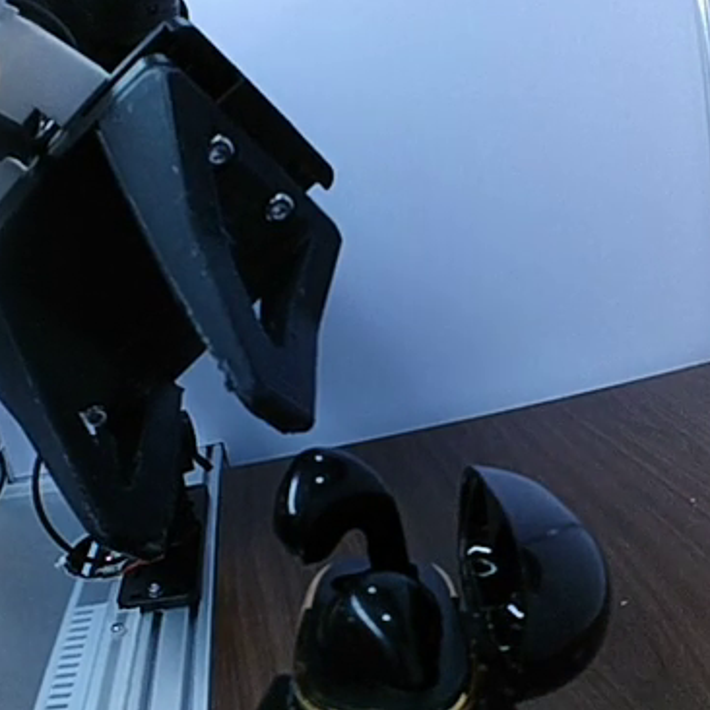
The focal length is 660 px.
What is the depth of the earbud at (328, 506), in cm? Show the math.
Real size ≈ 1.8 cm
Edge pixels: (277, 502), (399, 513)
Apparent size = √((399 - 277)² + (513 - 502)²) = 122 px
Depth = focal length · real size / apparent size = 660 · 1.8 / 122 = 9.7 cm
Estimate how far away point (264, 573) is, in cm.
51.9
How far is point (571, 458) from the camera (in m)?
0.632
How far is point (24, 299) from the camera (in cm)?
13.6
